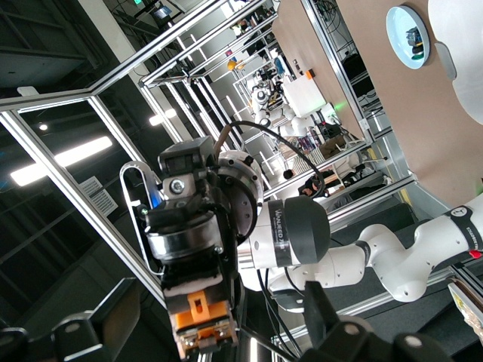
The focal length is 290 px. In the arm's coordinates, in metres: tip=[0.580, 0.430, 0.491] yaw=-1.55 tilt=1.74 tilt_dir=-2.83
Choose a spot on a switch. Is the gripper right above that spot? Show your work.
Switch: at (201, 317)
Where the gripper would land: (224, 288)
Offset right in the image ≈ 0.008 m, after correcting for the viewing angle (in raw pixels, the point is left of the landing spot)
Offset up in the image ≈ 0.004 m
Image right, in the arm's axes = (cos(yaw), sin(yaw)) = (cos(-1.55), sin(-1.55)) = (0.021, -1.000)
Image up, in the arm's axes = (-sin(yaw), cos(yaw)) = (1.000, 0.021)
Move = offset right × image right + offset up × image up = 0.008 × (0.021, -1.000) + 0.004 × (1.000, 0.021) = (0.004, -0.008) m
Goal = tip + move = (0.580, 0.430) + (0.004, -0.008) = (0.584, 0.422) m
Distance to move = √(0.004² + (-0.008)²) = 0.009 m
Lined up (within 0.02 m)? 0.009 < 0.02, so yes
